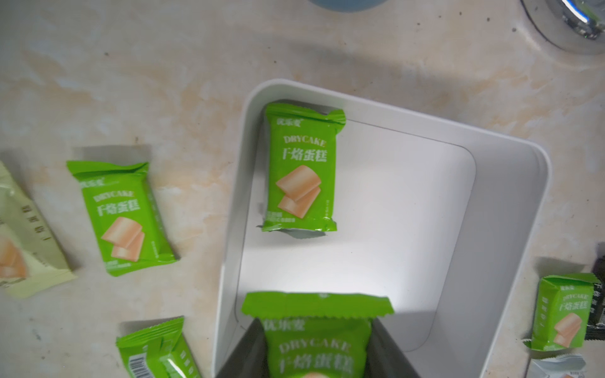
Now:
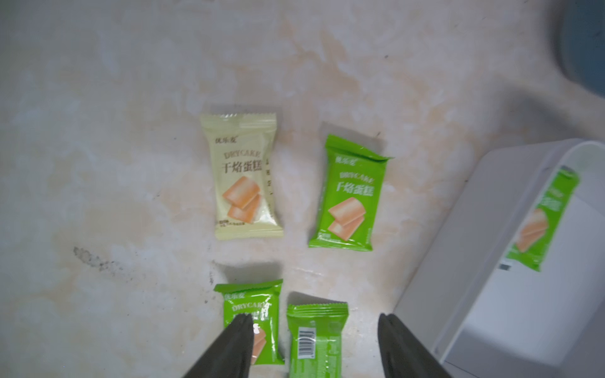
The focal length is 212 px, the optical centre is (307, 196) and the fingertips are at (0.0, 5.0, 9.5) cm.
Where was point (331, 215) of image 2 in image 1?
[108, 241]
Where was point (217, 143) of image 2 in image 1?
out of view
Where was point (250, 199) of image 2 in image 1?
[13, 254]
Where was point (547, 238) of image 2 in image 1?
[327, 193]
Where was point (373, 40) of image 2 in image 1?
[84, 41]
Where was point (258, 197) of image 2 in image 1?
[19, 251]
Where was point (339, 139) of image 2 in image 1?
[80, 162]
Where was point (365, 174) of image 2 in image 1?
[121, 189]
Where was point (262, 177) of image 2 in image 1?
[15, 229]
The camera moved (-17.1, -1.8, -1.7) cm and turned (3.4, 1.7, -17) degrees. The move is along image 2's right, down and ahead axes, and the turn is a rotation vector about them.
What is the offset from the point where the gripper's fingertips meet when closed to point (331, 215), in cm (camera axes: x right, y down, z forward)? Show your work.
In image 1: (108, 241)
Lens distortion: small
With the camera's turn undone = (108, 241) rotated by (-3.4, -1.7, 17) degrees = (88, 192)
Disparity in x = 88 − 331 = -243 px
Pixels from centre = 88 − 307 = -219 px
Depth = (focal length × move right − pixels from centre × move ahead) / disparity = (212 × (-17.1) − (-219) × (-1.7)) / (-243) = (-3625.2 − 372.3) / (-243) = -3997.5 / (-243) = 16.5 cm
Right of the camera = (x − centre x) × depth / focal length = (331 − 307) × 16.5 / 212 = 1.9 cm
Down from the camera = (y − centre y) × depth / focal length = (215 − 196) × 16.5 / 212 = 1.5 cm
From the fingertips = (right, down, depth) − fingertips = (1.9, 1.5, 16.5) − (0.0, 5.0, 9.5) = (1.9, -3.5, 7.0) cm
Between the fingers? no
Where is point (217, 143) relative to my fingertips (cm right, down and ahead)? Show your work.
In image 1: out of view, so can't triangulate
Depth by eye ≈ 15.7 cm
Right of the camera ≈ -6.7 cm
Down from the camera ≈ -3.6 cm
From the fingertips = (right, down, depth) − fingertips = (-6.7, -3.6, 15.7) − (0.0, 5.0, 9.5) = (-6.7, -8.6, 6.2) cm
Between the fingers? no
